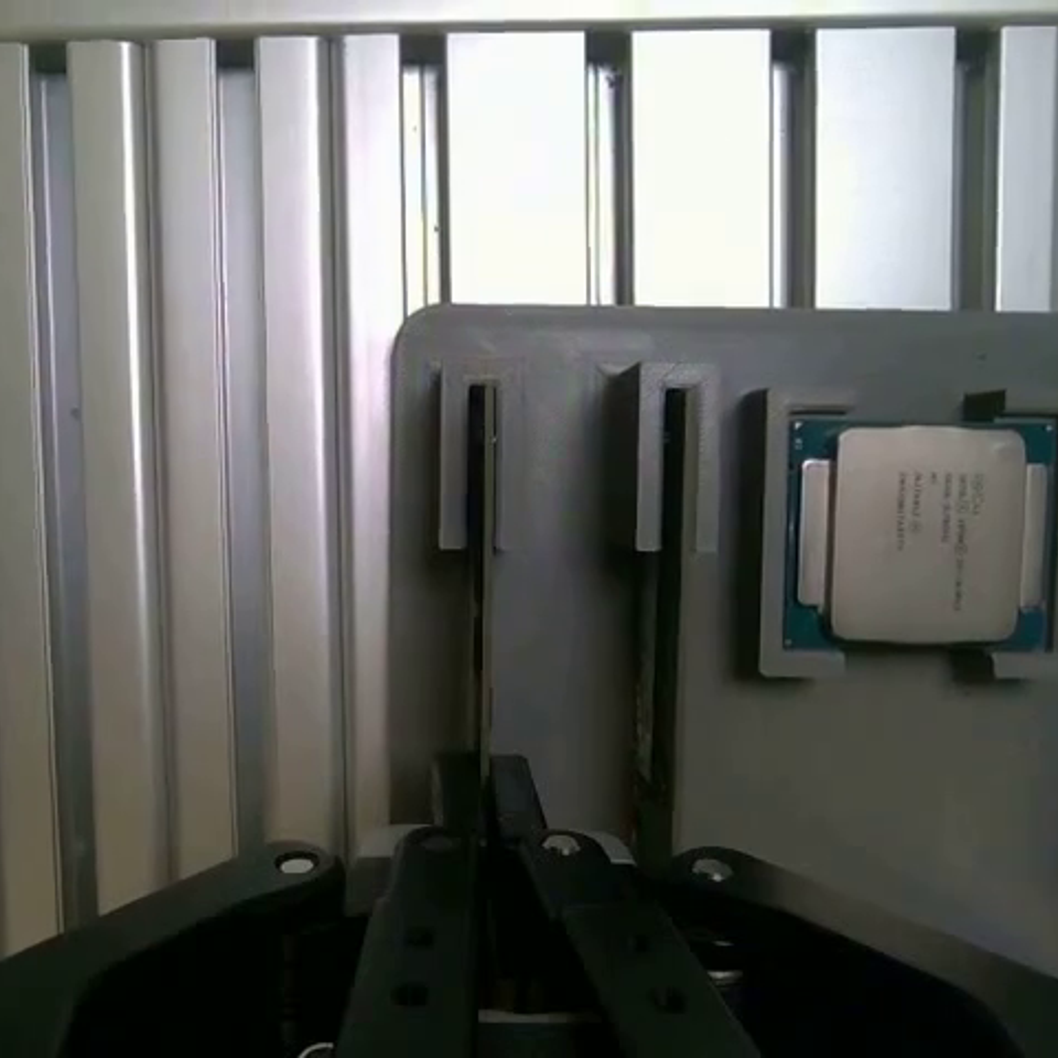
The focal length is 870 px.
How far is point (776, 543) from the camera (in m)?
0.170
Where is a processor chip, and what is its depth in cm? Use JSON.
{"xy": [929, 497], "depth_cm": 16.6}
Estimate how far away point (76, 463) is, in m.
0.190
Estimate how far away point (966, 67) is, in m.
0.188
